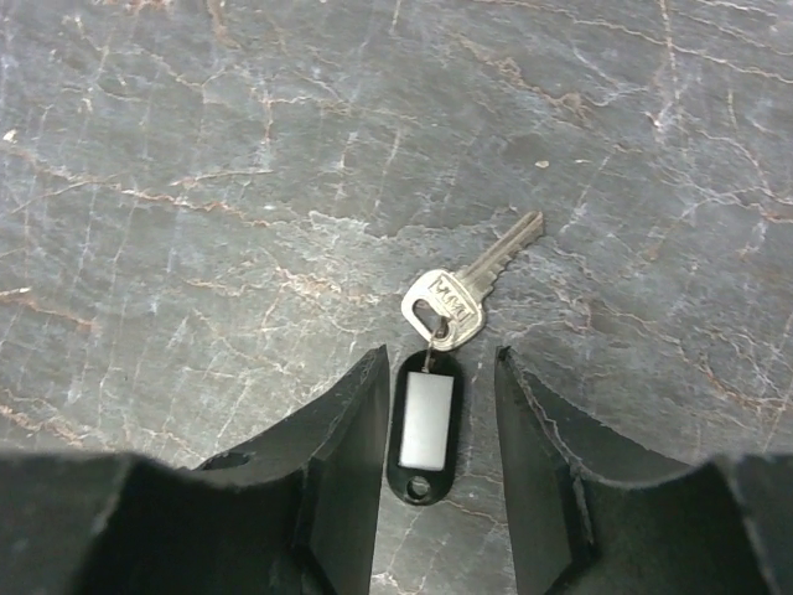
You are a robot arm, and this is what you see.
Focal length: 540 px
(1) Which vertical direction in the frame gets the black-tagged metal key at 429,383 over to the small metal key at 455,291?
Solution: up
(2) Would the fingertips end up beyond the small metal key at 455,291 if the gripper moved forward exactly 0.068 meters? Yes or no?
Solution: yes
